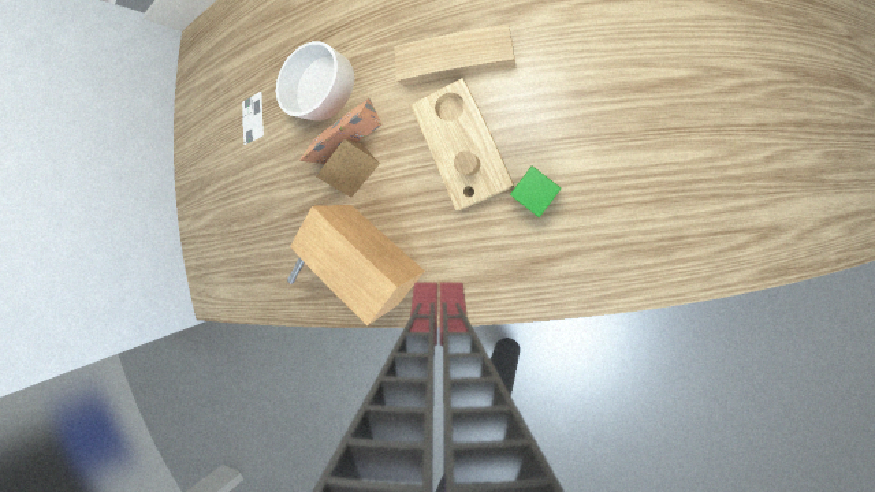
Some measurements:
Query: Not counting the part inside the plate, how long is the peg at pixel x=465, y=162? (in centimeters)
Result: 2.3
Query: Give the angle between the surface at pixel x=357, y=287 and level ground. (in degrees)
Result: 0
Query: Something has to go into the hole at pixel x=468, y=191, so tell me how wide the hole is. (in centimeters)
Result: 1.3
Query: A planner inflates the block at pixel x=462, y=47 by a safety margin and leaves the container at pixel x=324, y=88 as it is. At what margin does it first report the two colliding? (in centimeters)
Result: 7.5
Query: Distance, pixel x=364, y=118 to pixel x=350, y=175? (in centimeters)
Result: 8.3
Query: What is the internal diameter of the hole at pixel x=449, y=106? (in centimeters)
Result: 3.6
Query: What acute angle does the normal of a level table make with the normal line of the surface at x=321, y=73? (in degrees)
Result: 0
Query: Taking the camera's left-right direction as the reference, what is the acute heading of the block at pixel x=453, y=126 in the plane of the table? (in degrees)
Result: 66
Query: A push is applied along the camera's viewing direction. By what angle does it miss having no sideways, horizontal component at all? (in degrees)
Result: 19
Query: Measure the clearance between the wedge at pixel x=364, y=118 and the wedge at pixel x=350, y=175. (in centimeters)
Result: 0.7
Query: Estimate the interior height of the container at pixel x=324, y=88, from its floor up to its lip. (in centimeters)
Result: 4.3
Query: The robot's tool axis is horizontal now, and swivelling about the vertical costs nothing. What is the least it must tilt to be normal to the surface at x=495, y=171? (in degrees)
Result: 89
